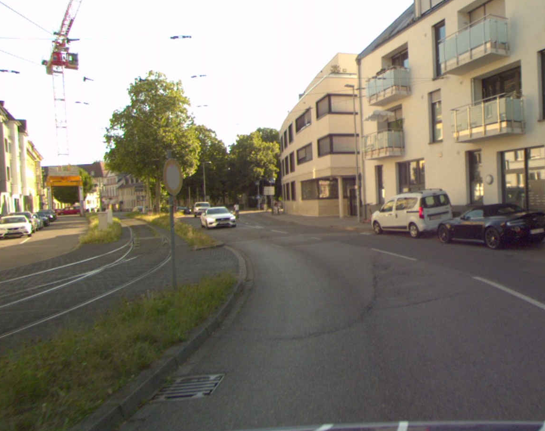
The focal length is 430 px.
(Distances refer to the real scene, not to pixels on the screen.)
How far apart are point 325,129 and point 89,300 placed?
2595 centimetres

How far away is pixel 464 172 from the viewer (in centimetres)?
1724

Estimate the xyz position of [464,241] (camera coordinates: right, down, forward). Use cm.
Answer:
(605, 86, 1254)

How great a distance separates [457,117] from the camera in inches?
632

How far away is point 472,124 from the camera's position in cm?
1521

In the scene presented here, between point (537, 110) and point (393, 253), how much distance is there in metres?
7.43

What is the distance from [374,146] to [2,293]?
1693 cm

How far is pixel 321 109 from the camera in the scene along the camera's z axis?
113ft

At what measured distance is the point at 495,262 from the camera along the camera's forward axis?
10254 mm

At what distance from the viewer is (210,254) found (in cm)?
1658

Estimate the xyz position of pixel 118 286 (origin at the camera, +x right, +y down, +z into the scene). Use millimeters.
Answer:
(-3268, 1631, 11543)

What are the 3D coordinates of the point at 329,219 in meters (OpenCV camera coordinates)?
(4.55, 0.31, 32.59)

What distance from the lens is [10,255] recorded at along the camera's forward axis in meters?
22.3

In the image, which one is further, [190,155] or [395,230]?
[190,155]

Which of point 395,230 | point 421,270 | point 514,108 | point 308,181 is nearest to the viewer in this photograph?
point 421,270

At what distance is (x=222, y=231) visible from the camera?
28.2m

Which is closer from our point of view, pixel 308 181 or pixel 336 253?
pixel 336 253

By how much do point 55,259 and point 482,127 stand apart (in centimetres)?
1602

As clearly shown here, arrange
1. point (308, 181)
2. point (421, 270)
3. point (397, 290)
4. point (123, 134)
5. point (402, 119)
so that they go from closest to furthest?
point (397, 290) < point (421, 270) < point (402, 119) < point (308, 181) < point (123, 134)

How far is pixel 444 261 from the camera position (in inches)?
432

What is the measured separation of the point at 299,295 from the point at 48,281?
775 cm

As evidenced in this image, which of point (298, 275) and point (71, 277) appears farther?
point (71, 277)

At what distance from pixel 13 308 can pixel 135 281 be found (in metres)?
2.49
